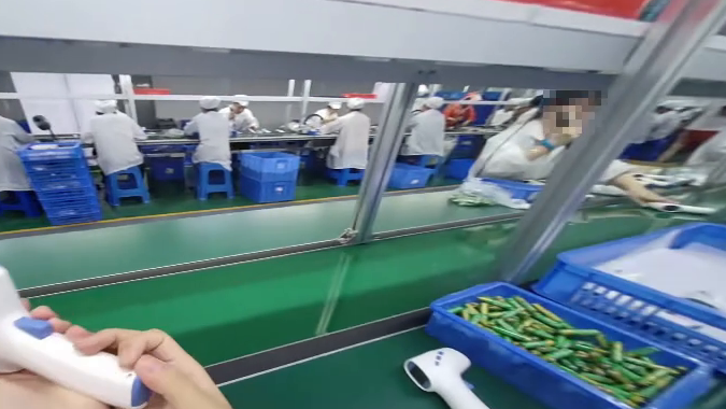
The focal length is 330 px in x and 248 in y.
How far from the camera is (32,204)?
246.7cm

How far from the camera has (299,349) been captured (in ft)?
1.488

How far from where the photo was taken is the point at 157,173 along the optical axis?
4.395 metres

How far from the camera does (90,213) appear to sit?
2.661m

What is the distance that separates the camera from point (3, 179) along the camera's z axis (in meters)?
2.564

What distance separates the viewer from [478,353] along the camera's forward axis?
501 mm

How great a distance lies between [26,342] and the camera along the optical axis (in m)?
0.120

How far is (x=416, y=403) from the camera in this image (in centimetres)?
41.6

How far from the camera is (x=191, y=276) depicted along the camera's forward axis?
560 millimetres

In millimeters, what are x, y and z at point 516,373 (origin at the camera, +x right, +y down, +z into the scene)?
(192, 287, 473)
